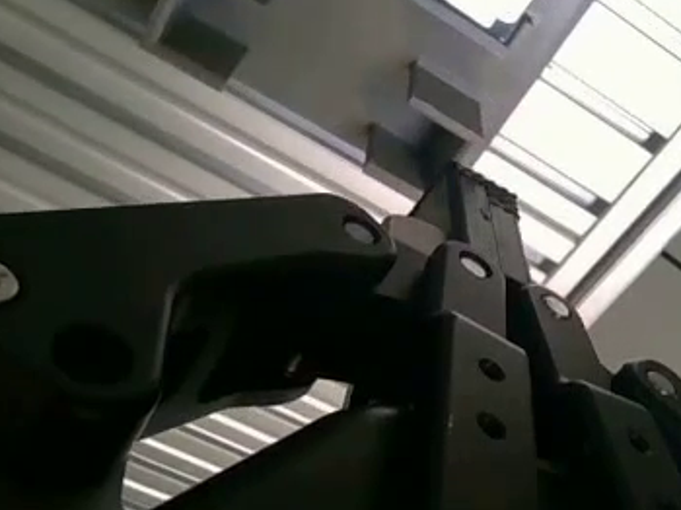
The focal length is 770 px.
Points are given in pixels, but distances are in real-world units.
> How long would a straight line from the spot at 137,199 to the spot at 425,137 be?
14.0 centimetres
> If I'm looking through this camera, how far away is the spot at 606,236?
35.9 centimetres
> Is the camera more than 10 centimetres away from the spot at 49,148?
yes
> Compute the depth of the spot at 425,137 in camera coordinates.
33.2 centimetres
